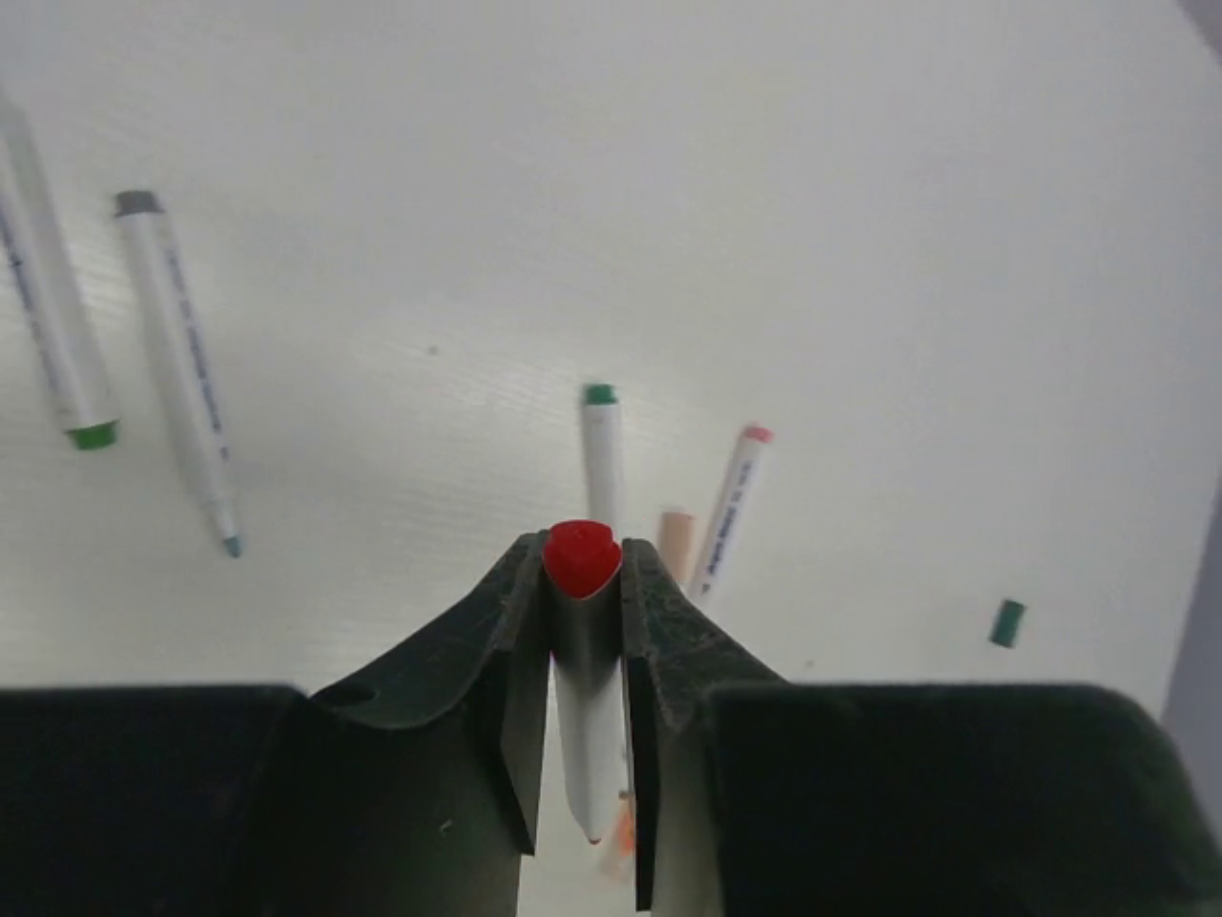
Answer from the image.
distance from the white pen at (172,325) to the green cap at (90,438)? In inches, please. 1.6 in
Give the depth of the red cap at (583,553) relative to the camera. In inches, please. 5.1 in
the depth at the white pen at (172,325)? In inches, please. 8.8 in
Where along the depth axis is the green cap at (90,438), counting from the camera? In inches, please. 8.5 in
If you measured the white pen at (172,325) with a tape, what would you get along its longest side? In inches, please. 4.3 in
